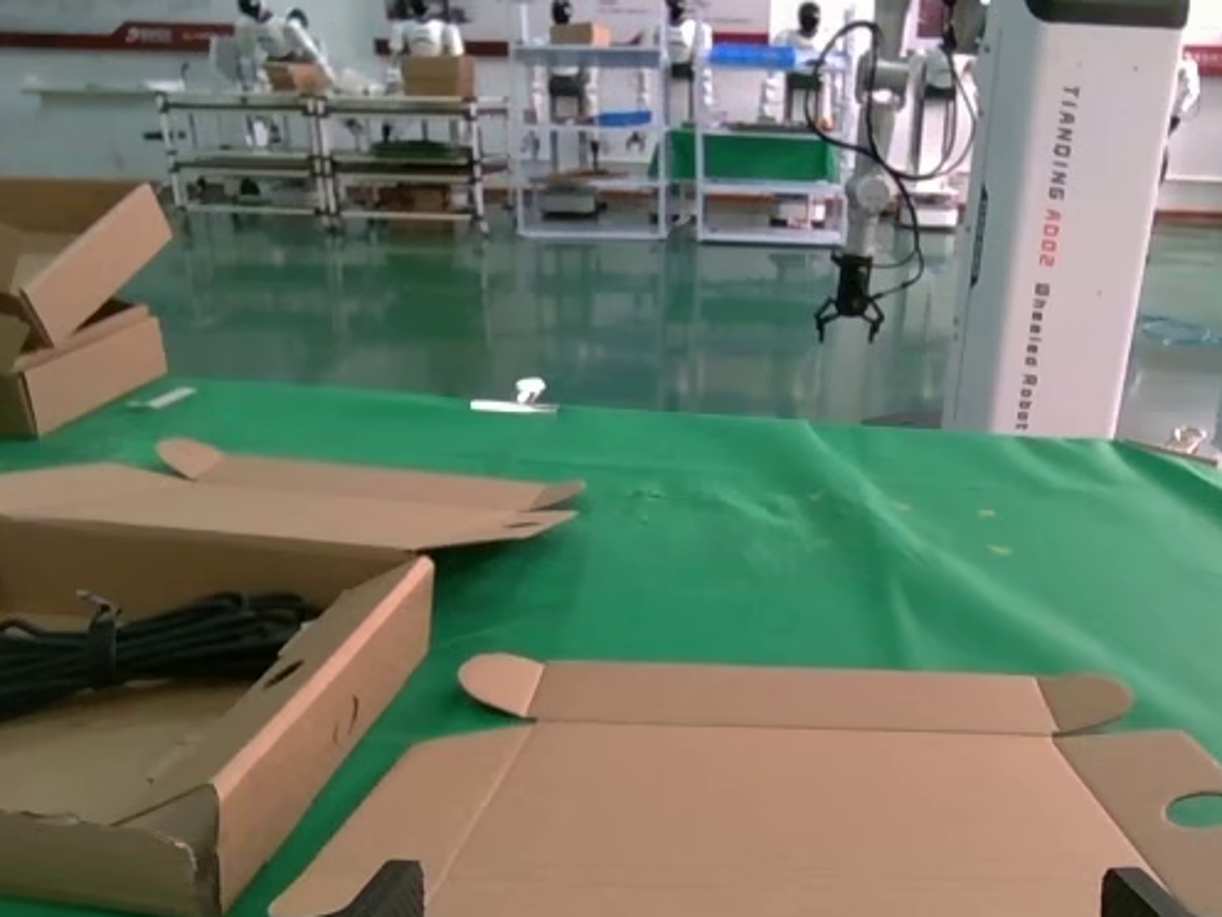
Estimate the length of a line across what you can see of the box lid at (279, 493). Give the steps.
True size ≈ 31.0 cm
Opposite edges: (19, 471), (566, 519)
Size in the image = √((566 - 19)² + (519 - 471)²) = 549 px
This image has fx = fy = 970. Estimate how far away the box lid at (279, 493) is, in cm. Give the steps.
Distance from the camera = focal length × true size / size in the image = 970 × 31.0 / 549 = 54.8 cm
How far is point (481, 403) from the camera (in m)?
0.794
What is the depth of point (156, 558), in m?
0.460
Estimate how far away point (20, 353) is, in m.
0.649
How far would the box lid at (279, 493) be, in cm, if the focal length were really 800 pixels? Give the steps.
Distance from the camera = focal length × true size / size in the image = 800 × 31.0 / 549 = 45.2 cm
